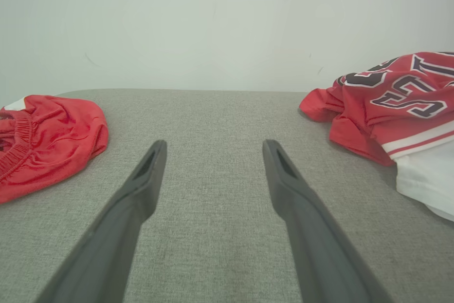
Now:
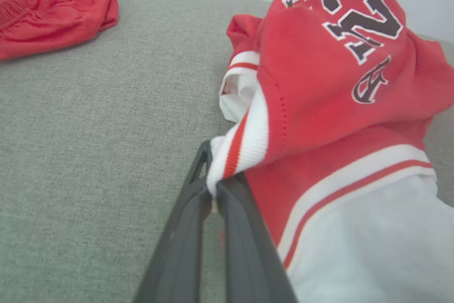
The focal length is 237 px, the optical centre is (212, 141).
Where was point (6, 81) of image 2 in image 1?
[6, 222]
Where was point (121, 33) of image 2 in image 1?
[109, 158]
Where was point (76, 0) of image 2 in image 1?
[75, 129]
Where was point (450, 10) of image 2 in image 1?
hidden
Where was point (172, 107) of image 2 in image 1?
[146, 235]
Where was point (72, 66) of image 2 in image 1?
[62, 200]
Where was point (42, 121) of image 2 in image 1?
[30, 263]
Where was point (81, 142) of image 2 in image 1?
hidden
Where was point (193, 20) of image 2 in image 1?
[174, 132]
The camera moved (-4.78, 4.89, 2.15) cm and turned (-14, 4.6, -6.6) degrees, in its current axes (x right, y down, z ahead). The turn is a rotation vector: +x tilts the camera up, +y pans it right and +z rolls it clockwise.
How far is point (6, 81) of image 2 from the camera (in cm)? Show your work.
Same point in image 1: (6, 222)
Lens distortion: too large to triangulate
Depth ~ 18.3 cm
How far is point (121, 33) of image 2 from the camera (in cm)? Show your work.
Same point in image 1: (109, 158)
Lens distortion: small
Corrected for the turn = (109, 158) rotated by (14, -4.6, 6.6) degrees = (85, 85)
Disparity in y = 85 - 33 = 52 px
Pixels from centre = 85 - 141 = -56 px
Depth = (focal length * move down - pixels from centre * move ahead) / disparity = (237 * 4.89 - (-56) * 2.15) / 52 = (1158.93 - (-120.4)) / 52 = 1279.33 / 52 = 24.6 cm
